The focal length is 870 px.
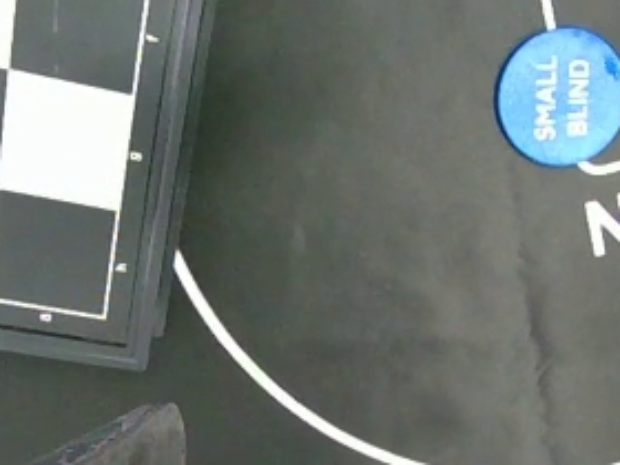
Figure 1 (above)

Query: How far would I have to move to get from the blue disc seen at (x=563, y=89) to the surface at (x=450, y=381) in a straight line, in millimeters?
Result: 120 millimeters
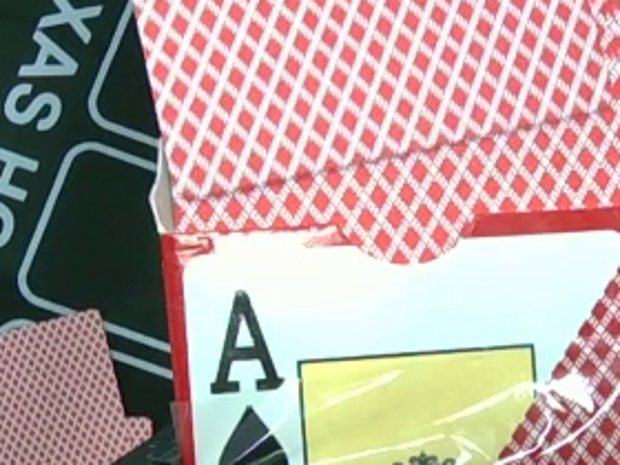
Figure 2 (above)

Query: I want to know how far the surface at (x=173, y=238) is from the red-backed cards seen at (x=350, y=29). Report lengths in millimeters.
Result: 37 millimeters
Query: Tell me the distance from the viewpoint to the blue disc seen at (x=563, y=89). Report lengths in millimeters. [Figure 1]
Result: 311 millimeters
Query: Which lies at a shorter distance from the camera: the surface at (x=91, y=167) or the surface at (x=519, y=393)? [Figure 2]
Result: The surface at (x=519, y=393)
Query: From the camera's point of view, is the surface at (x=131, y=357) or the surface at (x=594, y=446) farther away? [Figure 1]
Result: The surface at (x=594, y=446)
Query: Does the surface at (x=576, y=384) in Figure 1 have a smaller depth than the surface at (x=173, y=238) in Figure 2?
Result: No
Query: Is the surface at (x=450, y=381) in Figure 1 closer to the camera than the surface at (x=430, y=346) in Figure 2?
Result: No
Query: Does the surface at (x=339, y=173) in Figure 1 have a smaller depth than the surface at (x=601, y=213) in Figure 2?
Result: No
